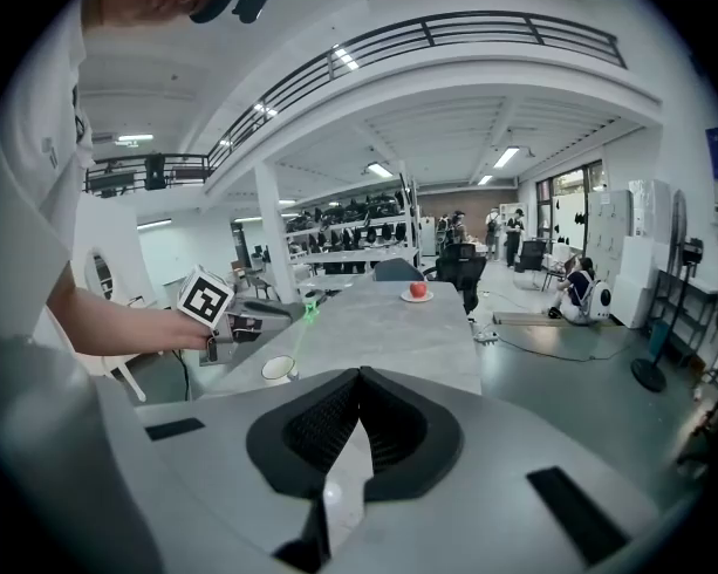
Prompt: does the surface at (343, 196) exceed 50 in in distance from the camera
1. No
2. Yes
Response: 2.

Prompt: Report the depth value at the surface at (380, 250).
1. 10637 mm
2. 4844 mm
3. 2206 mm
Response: 3.

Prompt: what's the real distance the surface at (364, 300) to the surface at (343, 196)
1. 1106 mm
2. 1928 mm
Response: 2.

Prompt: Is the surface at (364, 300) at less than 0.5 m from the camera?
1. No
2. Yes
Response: 1.

